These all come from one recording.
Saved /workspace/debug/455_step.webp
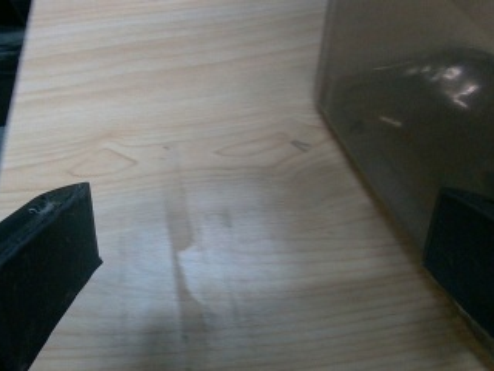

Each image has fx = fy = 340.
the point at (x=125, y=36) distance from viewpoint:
205 millimeters
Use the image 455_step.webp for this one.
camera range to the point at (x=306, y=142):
166 millimeters
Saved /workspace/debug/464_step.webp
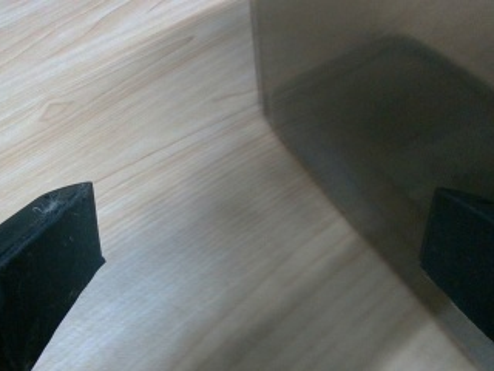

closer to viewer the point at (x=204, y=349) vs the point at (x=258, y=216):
the point at (x=204, y=349)
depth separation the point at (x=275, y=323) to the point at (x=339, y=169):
32 millimeters
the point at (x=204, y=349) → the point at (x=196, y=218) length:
58 millimeters
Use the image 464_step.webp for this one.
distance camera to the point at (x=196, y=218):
162 millimeters
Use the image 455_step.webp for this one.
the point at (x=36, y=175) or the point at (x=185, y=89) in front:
the point at (x=36, y=175)
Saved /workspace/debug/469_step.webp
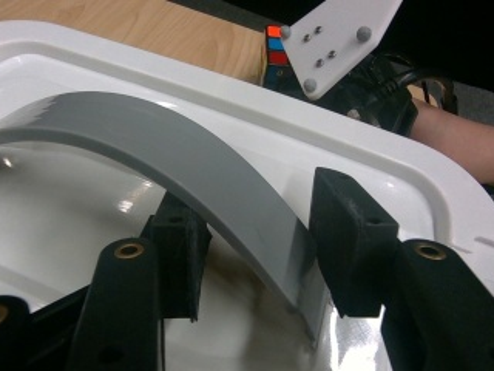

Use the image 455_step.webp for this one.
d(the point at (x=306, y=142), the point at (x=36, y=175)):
130 millimeters
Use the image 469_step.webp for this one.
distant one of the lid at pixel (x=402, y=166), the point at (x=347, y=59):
the point at (x=347, y=59)
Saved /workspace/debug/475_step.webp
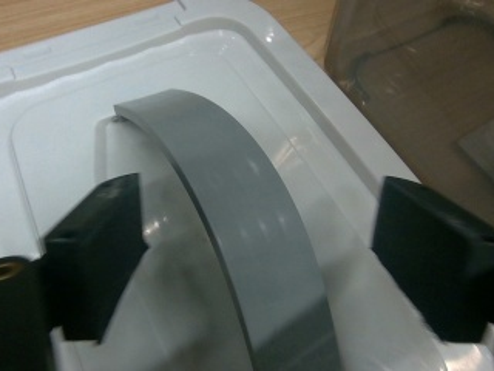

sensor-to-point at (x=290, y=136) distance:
151 millimeters
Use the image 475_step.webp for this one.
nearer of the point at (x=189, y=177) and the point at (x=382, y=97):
the point at (x=189, y=177)
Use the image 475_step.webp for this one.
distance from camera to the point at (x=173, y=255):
124 millimeters
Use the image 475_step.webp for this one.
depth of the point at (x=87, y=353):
104 millimeters
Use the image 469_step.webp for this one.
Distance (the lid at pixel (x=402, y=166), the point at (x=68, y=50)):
160 millimeters
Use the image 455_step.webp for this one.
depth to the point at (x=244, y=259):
134 millimeters
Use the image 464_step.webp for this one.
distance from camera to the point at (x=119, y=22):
238 millimeters
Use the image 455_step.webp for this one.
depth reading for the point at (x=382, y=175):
144 millimeters
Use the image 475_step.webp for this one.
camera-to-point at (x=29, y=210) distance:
124 millimeters
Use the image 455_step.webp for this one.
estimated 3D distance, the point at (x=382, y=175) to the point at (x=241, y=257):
68 millimeters
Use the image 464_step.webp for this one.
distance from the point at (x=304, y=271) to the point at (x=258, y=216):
33 millimeters
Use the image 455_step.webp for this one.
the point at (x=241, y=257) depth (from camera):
134 millimeters
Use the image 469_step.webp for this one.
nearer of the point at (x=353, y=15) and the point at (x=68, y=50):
the point at (x=68, y=50)
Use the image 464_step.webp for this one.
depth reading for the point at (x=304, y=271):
150 millimeters
